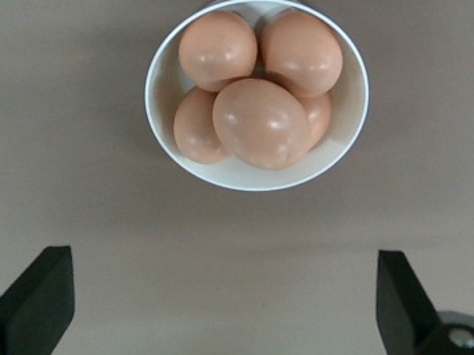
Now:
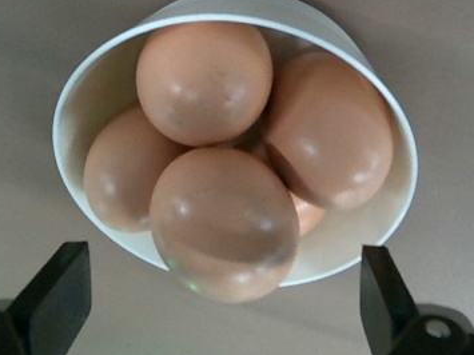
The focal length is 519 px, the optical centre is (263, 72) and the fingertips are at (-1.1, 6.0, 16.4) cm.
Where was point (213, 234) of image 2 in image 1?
[253, 126]
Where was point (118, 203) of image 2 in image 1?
[201, 146]
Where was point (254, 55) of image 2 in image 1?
[237, 25]
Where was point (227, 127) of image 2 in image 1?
[238, 68]
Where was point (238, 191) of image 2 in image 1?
[257, 97]
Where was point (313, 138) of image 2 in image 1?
[291, 59]
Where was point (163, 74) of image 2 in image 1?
[193, 53]
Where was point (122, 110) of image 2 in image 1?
[186, 94]
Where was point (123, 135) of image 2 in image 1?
[190, 105]
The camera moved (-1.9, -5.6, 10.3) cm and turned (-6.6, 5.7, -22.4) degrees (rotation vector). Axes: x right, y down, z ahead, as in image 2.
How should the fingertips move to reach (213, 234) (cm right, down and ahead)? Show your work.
Match in image 1: (253, 126)
Lens distortion: small
With the camera's turn undone = (253, 126) rotated by (6.6, -5.7, 22.4) degrees = (194, 50)
Shift in y = 50 - 234 = -184 px
Pixels from centre = 50 - 72 = -22 px
Depth = (focal length * move down - pixels from centre * move ahead) / shift = (519 * (-5.6) - (-22) * 10.3) / (-184) = (-2906.4 - (-226.6)) / (-184) = -2679.8 / (-184) = 14.6 cm
Right of the camera = (x - centre x) * depth / focal length = (213 - 263) * 14.6 / 519 = -1.4 cm
Down from the camera = (y - centre y) * depth / focal length = (234 - 72) * 14.6 / 519 = 4.6 cm
From the fingertips = (right, down, depth) - fingertips = (-1.4, 4.6, 14.6) - (-1.1, 6.0, 16.4) = (-0.3, -1.4, -1.8) cm
Between the fingers? maybe
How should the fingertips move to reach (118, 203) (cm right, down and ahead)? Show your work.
Match in image 1: (201, 146)
Lens distortion: small
With the camera's turn undone = (201, 146) rotated by (6.6, -5.7, 22.4) degrees = (137, 48)
Shift in y = 48 - 203 = -155 px
Pixels from centre = 48 - 72 = -24 px
Depth = (focal length * move down - pixels from centre * move ahead) / shift = (519 * (-5.6) - (-24) * 10.3) / (-155) = (-2906.4 - (-247.2)) / (-155) = -2659.2 / (-155) = 17.2 cm
Right of the camera = (x - centre x) * depth / focal length = (118 - 263) * 17.2 / 519 = -4.8 cm
Down from the camera = (y - centre y) * depth / focal length = (203 - 72) * 17.2 / 519 = 4.3 cm
From the fingertips = (right, down, depth) - fingertips = (-4.8, 4.3, 17.2) - (-1.1, 6.0, 16.4) = (-3.7, -1.7, 0.8) cm
Between the fingers? maybe
